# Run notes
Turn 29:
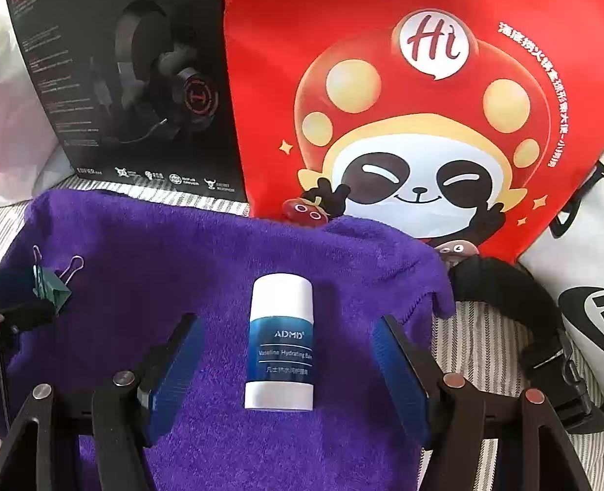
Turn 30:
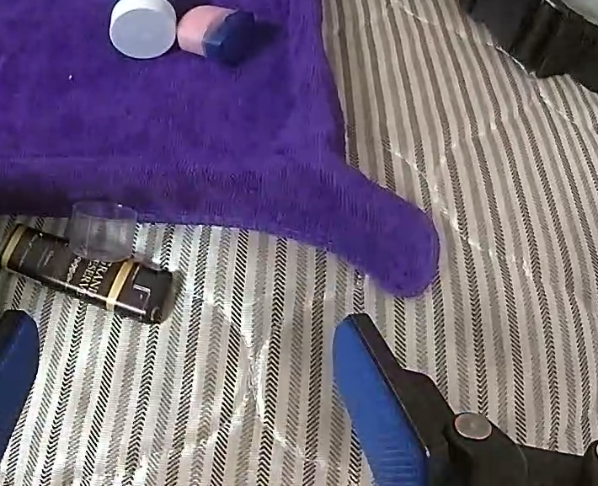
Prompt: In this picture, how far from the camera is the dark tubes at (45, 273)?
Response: It's 195 millimeters away.

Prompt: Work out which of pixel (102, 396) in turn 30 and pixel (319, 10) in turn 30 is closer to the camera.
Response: Pixel (102, 396) in turn 30, it seems.

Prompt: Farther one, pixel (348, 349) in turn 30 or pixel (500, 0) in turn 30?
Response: Pixel (500, 0) in turn 30 is deeper.

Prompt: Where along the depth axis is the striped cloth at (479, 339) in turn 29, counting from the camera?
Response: I'd estimate 187 millimeters.

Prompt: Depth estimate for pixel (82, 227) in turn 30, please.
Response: It's roughly 213 millimeters from the lens.

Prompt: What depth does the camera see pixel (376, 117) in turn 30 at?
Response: It's roughly 249 millimeters from the lens.

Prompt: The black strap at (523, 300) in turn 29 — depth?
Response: Depth: 184 millimeters.

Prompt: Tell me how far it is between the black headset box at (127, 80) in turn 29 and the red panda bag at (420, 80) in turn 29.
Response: approx 186 millimeters

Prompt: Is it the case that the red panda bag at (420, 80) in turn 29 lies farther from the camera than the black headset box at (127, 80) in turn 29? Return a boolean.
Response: False

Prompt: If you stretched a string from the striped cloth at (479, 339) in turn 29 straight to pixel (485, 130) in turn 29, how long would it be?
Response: approx 147 millimeters

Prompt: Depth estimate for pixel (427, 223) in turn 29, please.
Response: I'd say 187 millimeters.

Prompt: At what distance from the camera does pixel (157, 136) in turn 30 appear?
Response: 237 millimeters, roughly.

